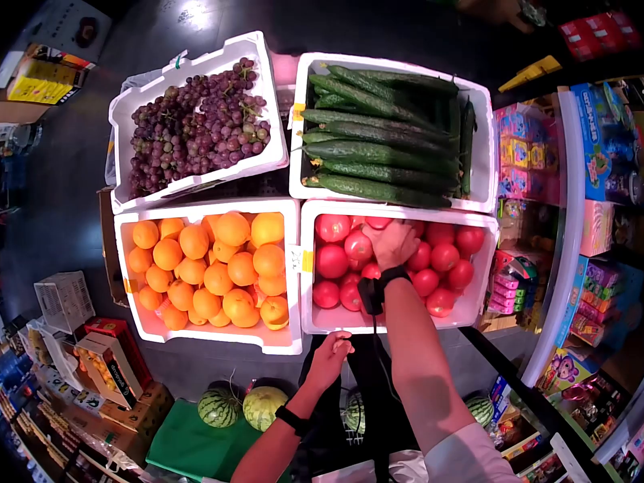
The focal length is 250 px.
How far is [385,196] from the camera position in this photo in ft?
1.49

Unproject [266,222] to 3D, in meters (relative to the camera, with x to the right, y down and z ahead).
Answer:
(-0.123, -0.043, 0.544)

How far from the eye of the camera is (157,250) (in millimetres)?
527

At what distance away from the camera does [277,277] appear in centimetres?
53.7

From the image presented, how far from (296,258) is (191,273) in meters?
0.29

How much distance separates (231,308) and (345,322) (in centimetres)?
27.1

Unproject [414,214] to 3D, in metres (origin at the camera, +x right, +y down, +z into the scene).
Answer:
(0.189, -0.057, 0.482)

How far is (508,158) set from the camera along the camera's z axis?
47.0 cm

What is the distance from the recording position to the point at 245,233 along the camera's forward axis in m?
0.52

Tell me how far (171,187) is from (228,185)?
0.40 metres

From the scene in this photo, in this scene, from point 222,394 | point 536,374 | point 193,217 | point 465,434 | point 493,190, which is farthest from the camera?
point 222,394

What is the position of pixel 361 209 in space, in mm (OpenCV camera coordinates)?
(76, -63, 477)

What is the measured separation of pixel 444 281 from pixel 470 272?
7.1cm

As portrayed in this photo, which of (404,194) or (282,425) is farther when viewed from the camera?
(404,194)

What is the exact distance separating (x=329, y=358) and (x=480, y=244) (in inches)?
17.17

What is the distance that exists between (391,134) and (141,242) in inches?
24.77

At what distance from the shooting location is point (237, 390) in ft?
3.71

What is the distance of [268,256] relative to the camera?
0.51 metres

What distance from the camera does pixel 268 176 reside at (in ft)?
3.02

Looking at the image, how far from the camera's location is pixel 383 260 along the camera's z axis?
44.7cm

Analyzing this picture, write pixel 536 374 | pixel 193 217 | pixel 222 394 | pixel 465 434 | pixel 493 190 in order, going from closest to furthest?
pixel 465 434 → pixel 536 374 → pixel 493 190 → pixel 193 217 → pixel 222 394

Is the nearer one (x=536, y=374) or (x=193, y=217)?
(x=536, y=374)

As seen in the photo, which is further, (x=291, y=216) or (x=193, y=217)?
(x=193, y=217)
